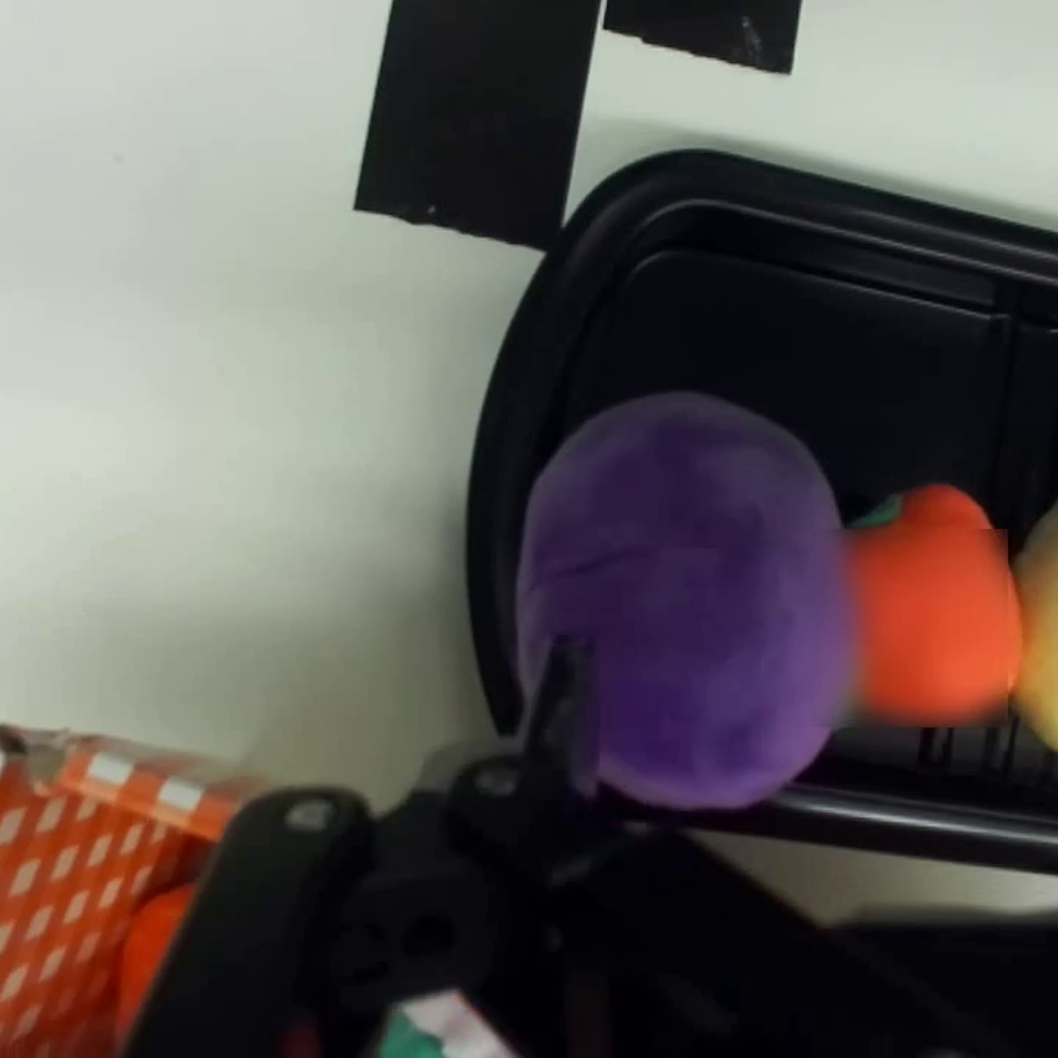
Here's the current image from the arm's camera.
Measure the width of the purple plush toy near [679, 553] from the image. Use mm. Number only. 64
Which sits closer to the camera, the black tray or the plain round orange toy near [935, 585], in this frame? plain round orange toy
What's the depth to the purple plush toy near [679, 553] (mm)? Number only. 194
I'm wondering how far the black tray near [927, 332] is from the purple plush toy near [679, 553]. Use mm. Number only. 124
